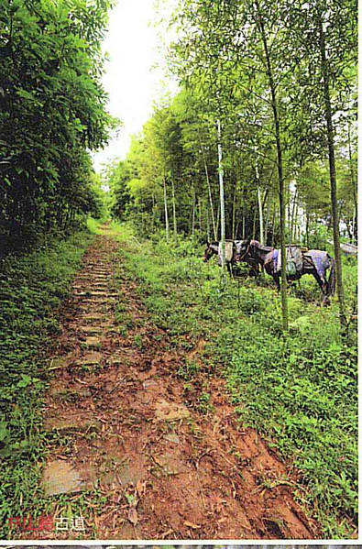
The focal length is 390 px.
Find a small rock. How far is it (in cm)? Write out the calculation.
Position in the image: (61, 479)
Opposite edges: (43, 476), (90, 486)
Size in pixels = √((90 - 43)² + (486 - 476)²) = 48 px
True size ≈ 33.9 cm
Distance from the camera = focal length × true size / size in pixels = 390 × 33.9 / 48 = 275.4 cm
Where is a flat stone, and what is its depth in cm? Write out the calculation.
Position in the image: (71, 424)
Opposite edges: (45, 423), (100, 425)
Size in pixels = √((100 - 45)² + (425 - 423)²) = 55 px
True size ≈ 44.7 cm
Distance from the camera = focal length × true size / size in pixels = 390 × 44.7 / 55 = 317.0 cm
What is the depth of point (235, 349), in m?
4.057
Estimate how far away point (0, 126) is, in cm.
354.7
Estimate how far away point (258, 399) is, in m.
3.415
